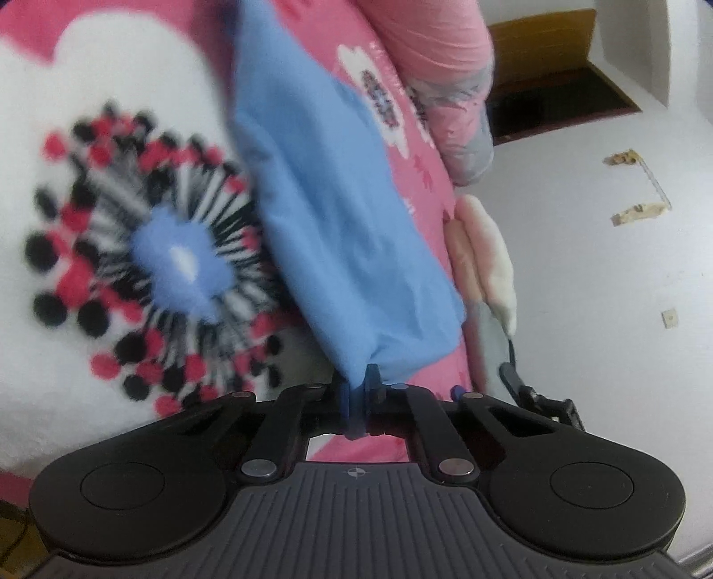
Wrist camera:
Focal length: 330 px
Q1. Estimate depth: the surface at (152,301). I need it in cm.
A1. approximately 10.3cm

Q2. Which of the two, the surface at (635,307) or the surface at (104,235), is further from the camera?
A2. the surface at (635,307)

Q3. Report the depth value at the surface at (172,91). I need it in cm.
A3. approximately 11.8cm

